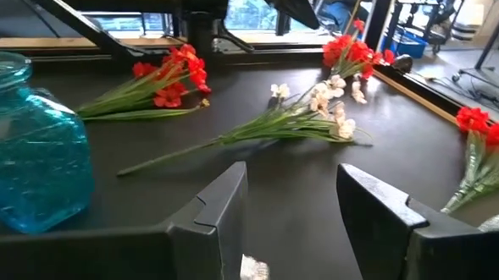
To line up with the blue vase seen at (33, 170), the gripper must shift left.
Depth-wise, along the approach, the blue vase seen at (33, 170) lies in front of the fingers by 0.059 metres.
